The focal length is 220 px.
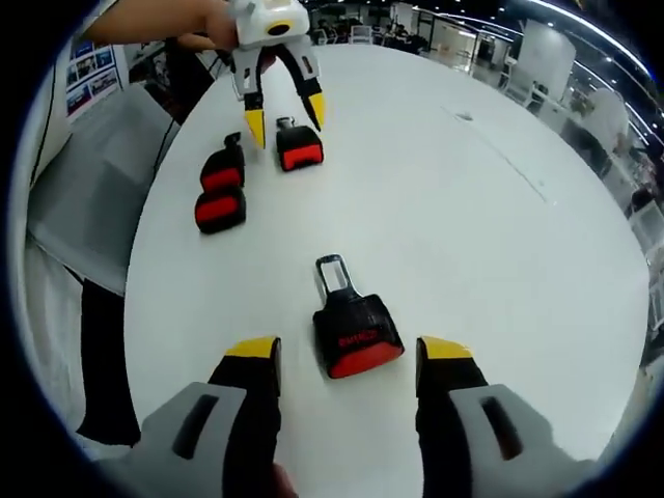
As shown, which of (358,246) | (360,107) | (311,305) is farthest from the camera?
(360,107)

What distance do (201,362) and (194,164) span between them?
1.042 ft

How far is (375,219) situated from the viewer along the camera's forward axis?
8.78 inches

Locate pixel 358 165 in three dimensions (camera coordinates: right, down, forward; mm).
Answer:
(27, -110, 278)

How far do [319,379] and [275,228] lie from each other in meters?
0.15

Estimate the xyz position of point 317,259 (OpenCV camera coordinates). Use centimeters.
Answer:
(-1.8, 1.0, 18.9)

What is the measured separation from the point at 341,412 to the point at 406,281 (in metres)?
0.12

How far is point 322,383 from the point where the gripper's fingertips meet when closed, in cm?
4.0

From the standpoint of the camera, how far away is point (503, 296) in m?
0.17

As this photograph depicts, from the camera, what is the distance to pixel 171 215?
9.13 inches

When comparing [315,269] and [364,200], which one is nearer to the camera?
[315,269]

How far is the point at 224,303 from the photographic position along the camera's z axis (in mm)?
169

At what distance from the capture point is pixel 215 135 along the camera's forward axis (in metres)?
0.35

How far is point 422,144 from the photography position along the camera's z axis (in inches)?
12.53

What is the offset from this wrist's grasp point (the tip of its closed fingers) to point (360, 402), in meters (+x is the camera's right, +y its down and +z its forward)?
(0.012, 0.048, 0.002)

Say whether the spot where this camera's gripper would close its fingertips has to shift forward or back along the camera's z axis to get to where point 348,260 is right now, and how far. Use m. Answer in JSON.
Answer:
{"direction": "forward", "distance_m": 0.070}

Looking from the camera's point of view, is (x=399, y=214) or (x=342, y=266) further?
(x=399, y=214)

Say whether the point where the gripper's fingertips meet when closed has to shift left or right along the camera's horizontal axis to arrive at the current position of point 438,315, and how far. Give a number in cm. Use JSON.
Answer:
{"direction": "right", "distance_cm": 8.0}

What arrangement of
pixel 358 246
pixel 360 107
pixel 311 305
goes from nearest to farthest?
pixel 311 305, pixel 358 246, pixel 360 107

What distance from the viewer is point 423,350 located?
0.297ft

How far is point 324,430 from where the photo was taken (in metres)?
0.12

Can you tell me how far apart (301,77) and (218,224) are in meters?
0.20

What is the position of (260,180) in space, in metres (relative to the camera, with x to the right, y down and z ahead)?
(-0.100, -0.088, 0.263)

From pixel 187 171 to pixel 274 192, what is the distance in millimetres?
193

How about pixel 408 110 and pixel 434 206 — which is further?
pixel 408 110

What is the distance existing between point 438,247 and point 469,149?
0.27m

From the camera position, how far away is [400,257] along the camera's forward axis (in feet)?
0.65
